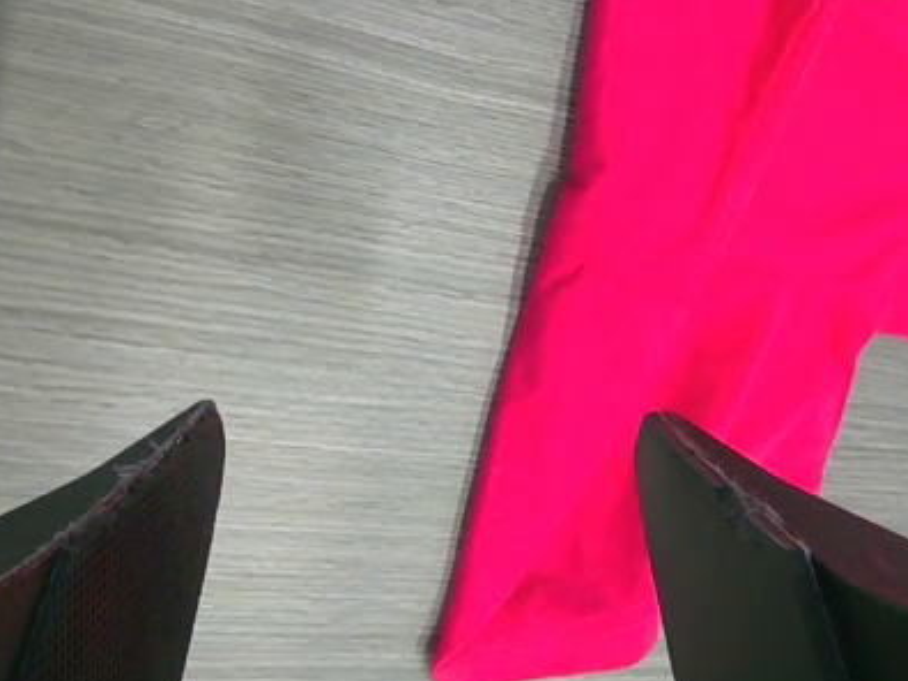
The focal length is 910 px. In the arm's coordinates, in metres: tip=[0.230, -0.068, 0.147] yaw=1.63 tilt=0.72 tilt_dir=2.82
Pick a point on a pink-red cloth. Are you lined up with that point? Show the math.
Pink-red cloth: at (886, 70)
Where the gripper would land if it went straight down: (301, 283)
Error right in the image ≈ 0.207 m
Error up in the image ≈ 0.067 m
Image right, in the arm's axes = (cos(yaw), sin(yaw)) = (cos(1.63), sin(1.63)) = (-0.059, 0.998)
Image up, in the arm's axes = (-sin(yaw), cos(yaw)) = (-0.998, -0.059)
Move = error right · image right + error up · image up = 0.207 · (-0.059, 0.998) + 0.067 · (-0.998, -0.059) = (-0.079, 0.203) m
Target = tip + move = (0.230, -0.068) + (-0.079, 0.203) = (0.151, 0.135) m
Distance to move = √((-0.079)² + 0.203²) = 0.218 m
Lined up (within 0.02 m)? 0.218 ≥ 0.02, so no
